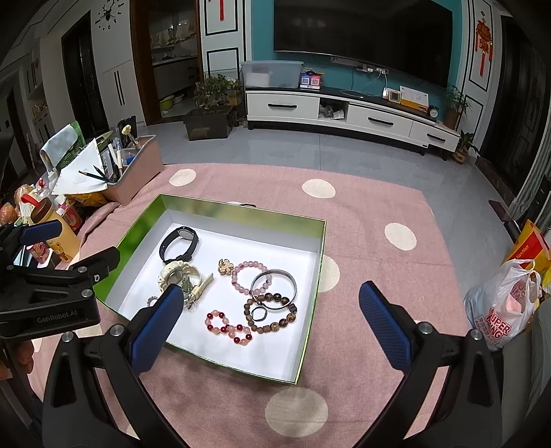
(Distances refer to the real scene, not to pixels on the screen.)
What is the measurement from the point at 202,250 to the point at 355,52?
1951 mm

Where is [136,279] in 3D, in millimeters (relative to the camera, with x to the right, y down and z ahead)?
(-224, 91, 288)

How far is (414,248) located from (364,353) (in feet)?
0.729

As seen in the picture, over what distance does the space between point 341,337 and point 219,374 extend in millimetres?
161

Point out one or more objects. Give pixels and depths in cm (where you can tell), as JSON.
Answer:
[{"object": "red bead bracelet", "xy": [227, 327]}, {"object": "plastic bag", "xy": [506, 306]}, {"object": "brown bead bracelet", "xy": [271, 318]}, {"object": "silver bangle", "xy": [273, 287]}, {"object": "green-walled box", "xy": [311, 310], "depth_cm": 19.6}, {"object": "cream watch", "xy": [177, 273], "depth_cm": 27.5}]

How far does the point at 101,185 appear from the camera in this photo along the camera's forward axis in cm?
36.7

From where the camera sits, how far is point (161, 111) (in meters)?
2.443

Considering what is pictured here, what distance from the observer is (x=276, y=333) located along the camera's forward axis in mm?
243

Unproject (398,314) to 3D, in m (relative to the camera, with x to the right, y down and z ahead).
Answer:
(0.055, 0.040, 0.075)

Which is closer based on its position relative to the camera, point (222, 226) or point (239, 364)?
point (239, 364)

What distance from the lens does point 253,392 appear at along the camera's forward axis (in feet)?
0.624

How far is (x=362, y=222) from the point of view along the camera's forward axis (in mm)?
379

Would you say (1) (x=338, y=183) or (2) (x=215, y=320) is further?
(1) (x=338, y=183)

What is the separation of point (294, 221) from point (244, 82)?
1.658 metres

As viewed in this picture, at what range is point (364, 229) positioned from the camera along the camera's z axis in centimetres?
36.7

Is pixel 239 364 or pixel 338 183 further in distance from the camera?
pixel 338 183

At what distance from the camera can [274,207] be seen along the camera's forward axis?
40.8 cm

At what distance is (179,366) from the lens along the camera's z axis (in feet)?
0.676
